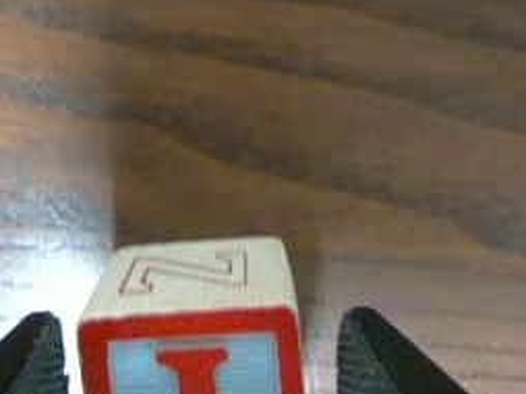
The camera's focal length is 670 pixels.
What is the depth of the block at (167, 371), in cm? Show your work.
Physical size: about 2.9 cm
Opposite edges: (83, 378), (298, 362)
Apparent size = sqrt((298 - 83)^2 + (378 - 362)^2) = 216 px
Depth = focal length * physical size / apparent size = 670 * 2.9 / 216 = 9.0 cm
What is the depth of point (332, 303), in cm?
11.8
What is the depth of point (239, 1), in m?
0.113
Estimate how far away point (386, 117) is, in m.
0.114
